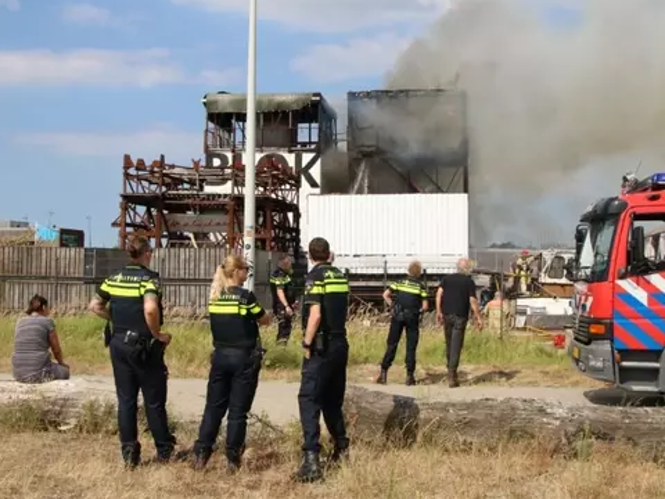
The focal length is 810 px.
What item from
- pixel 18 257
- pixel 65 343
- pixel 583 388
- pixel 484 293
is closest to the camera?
pixel 583 388

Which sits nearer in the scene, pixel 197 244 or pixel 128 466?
pixel 128 466

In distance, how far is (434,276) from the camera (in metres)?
24.5

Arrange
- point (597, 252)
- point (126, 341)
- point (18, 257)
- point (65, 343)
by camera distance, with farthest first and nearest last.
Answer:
point (18, 257), point (65, 343), point (597, 252), point (126, 341)

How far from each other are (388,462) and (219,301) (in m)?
1.71

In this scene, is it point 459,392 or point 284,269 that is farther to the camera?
point 284,269

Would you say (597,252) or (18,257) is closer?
(597,252)

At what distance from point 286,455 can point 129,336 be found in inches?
62.9

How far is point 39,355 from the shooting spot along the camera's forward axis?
793cm

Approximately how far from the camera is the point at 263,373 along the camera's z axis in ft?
36.9

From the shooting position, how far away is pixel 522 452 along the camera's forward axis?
6.17 meters

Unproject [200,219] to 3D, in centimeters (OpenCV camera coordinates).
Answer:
(-379, -85, 2325)

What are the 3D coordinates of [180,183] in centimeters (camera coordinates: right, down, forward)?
(-435, -189, 2329)

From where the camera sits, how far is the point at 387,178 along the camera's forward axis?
30727 millimetres

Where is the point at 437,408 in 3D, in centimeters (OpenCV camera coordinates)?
(84, 128, 651)

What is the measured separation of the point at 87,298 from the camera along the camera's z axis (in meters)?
18.5

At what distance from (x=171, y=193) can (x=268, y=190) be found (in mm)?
2812

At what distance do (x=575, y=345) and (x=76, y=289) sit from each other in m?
13.0

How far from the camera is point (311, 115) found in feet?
105

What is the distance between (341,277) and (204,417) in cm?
146

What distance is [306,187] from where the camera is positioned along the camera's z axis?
3158cm

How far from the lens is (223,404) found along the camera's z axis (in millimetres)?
5951

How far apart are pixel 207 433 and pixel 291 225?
20240mm
